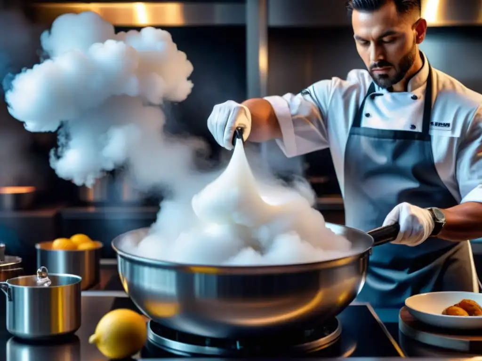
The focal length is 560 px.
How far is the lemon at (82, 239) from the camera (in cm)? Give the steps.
Endpoints: (69, 238), (91, 240)
Physical size ≈ 7.7 cm
Size in pixels = √((91 - 69)² + (240 - 238)²) = 22 px
Depth = focal length · physical size / size in pixels = 560 · 7.7 / 22 = 196.0 cm
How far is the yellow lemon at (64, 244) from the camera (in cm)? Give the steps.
Endpoints: (52, 244), (76, 245)
Physical size ≈ 8.4 cm
Size in pixels = √((76 - 52)² + (245 - 244)²) = 24 px
Depth = focal length · physical size / size in pixels = 560 · 8.4 / 24 = 196.0 cm
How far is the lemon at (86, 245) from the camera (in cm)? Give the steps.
Endpoints: (77, 246), (99, 244)
Physical size ≈ 7.4 cm
Size in pixels = √((99 - 77)² + (246 - 244)²) = 22 px
Depth = focal length · physical size / size in pixels = 560 · 7.4 / 22 = 188.4 cm
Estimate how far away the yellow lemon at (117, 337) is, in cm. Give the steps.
Endpoints: (89, 337), (146, 337)
Physical size ≈ 11.1 cm
Size in pixels = 146 - 89 = 57 px
Depth = focal length · physical size / size in pixels = 560 · 11.1 / 57 = 109.1 cm
